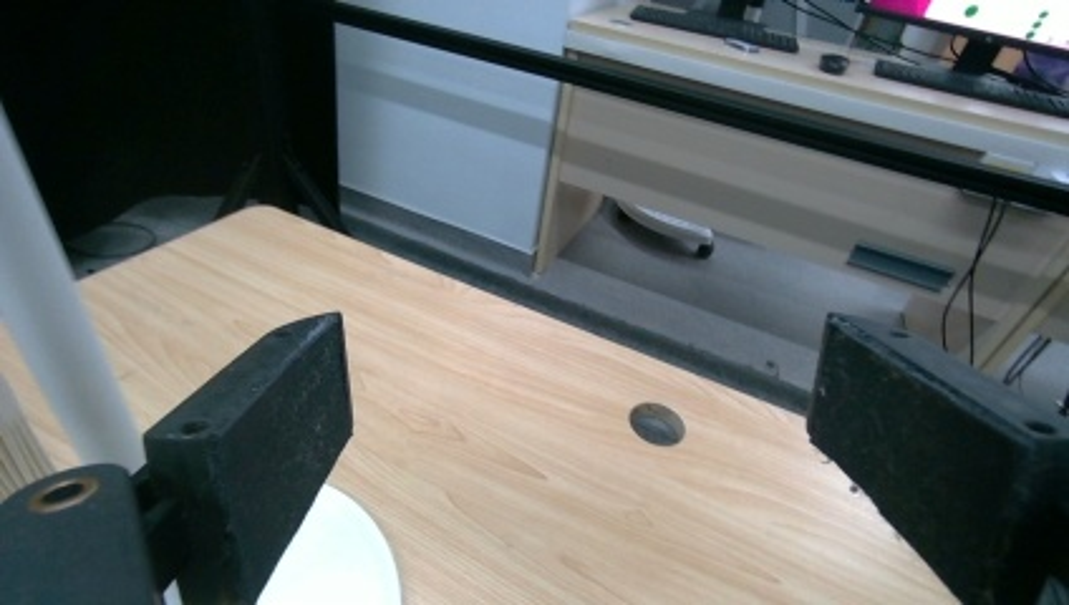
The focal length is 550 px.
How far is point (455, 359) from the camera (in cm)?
50.9
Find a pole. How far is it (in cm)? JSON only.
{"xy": [41, 331], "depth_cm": 15.2}
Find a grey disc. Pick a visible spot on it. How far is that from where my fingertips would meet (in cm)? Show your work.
Where the fingertips would meet: pixel (576, 344), depth ≈ 11.2 cm
Grey disc: pixel (656, 424), depth ≈ 47.9 cm
Ahead = object depth - fingertip depth = 47.9 - 11.2 = 36.7 cm
Right of the fingertips ≈ 10.0 cm
Down from the fingertips ≈ 9.8 cm
Straight-line distance = √(ahead² + right² + down²) = √(36.7² + 10.0² + 9.8²) = 39.3 cm
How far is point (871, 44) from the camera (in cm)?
151.0
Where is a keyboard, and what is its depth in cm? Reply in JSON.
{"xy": [717, 28], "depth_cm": 136.6}
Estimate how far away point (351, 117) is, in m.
1.643
